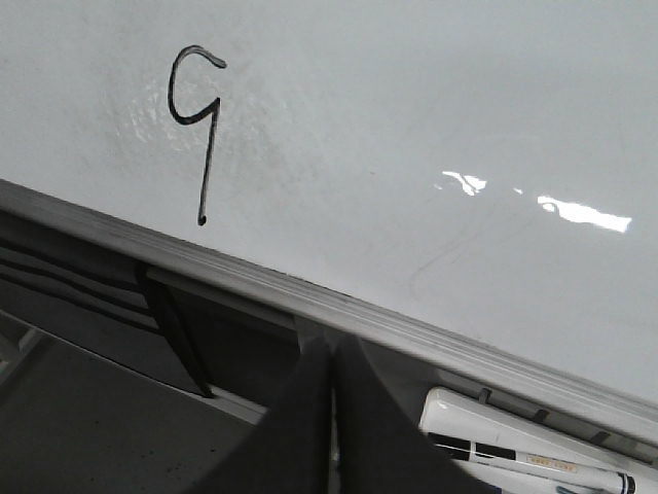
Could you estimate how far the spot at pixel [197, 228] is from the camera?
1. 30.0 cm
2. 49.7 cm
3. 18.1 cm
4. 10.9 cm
1
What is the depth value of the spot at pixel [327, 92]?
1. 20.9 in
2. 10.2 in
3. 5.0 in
2
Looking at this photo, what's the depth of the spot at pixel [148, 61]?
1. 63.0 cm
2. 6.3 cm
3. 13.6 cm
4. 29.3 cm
4
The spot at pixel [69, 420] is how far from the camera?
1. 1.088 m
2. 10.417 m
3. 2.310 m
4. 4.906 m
1
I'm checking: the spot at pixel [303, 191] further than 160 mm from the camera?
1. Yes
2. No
1
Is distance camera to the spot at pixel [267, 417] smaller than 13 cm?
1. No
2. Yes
2
